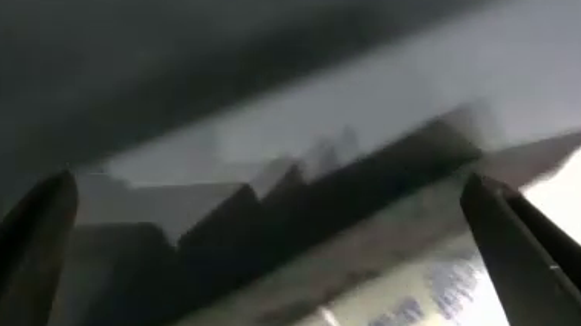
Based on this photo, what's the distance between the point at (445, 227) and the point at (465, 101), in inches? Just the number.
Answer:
2.9
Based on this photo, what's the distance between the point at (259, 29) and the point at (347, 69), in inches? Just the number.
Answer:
1.3
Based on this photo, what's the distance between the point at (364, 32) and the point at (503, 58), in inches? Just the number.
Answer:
2.3
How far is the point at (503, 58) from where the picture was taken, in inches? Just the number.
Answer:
8.1
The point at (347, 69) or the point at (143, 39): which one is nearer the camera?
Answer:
point at (143, 39)
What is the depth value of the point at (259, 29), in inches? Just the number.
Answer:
6.9
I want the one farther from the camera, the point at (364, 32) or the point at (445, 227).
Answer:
point at (364, 32)
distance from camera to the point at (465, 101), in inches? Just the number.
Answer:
7.9
